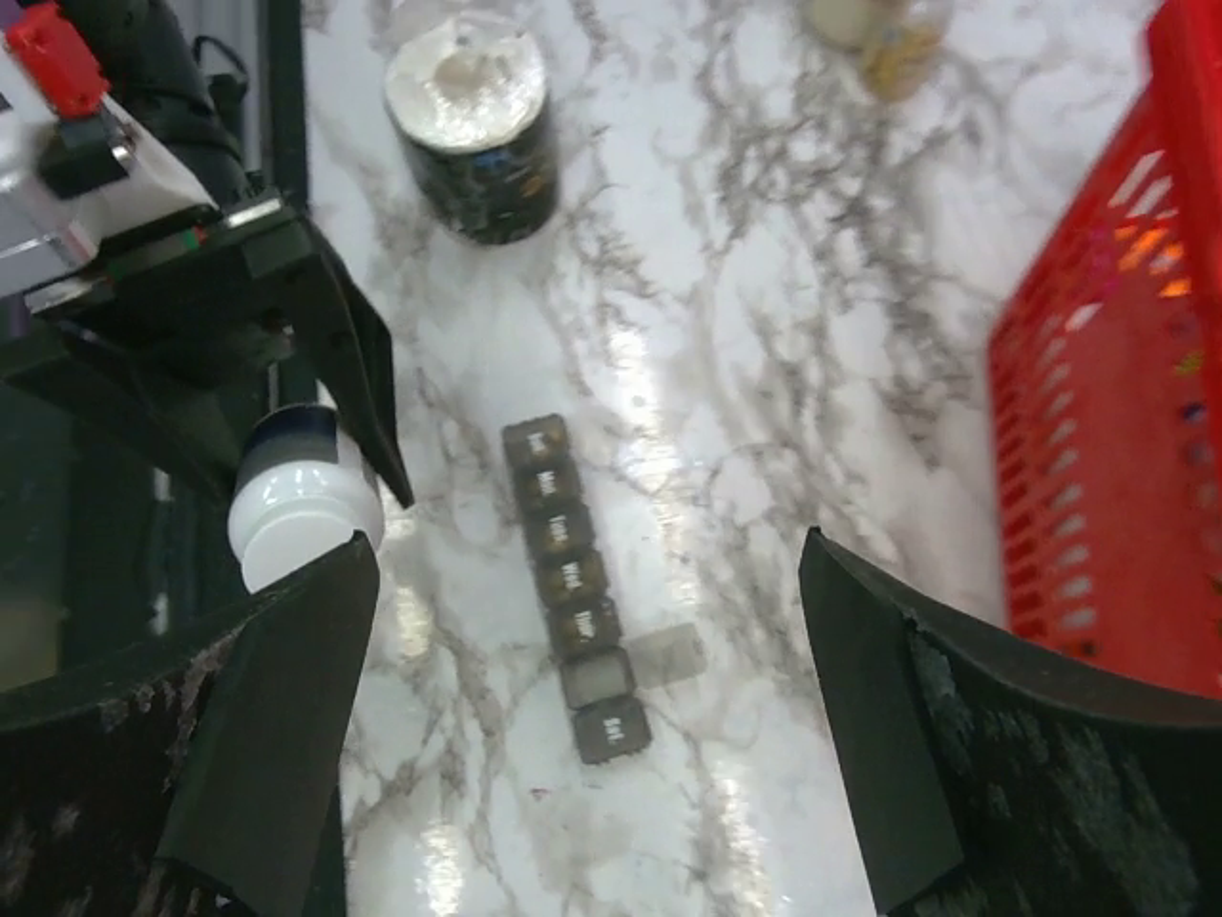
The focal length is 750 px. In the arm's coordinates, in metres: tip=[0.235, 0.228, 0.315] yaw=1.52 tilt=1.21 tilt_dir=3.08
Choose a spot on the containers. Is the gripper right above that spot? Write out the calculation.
Containers: pixel (573, 593)
Spot straight below the gripper: (595, 669)
Error right in the image ~ -0.013 m
Error up in the image ~ 0.041 m
Image right, in the arm's axes = (cos(yaw), sin(yaw)) = (cos(1.52), sin(1.52)) = (0.051, 0.999)
Image up, in the arm's axes = (-sin(yaw), cos(yaw)) = (-0.999, 0.051)
Move = error right * image right + error up * image up = -0.013 * (0.051, 0.999) + 0.041 * (-0.999, 0.051) = (-0.042, -0.011) m
Target = tip + move = (0.235, 0.228) + (-0.042, -0.011) = (0.193, 0.217) m
Length of the move = sqrt((-0.042)**2 + (-0.011)**2) = 0.043 m
Lined up (within 0.02 m)? 0.043 >= 0.02, so no
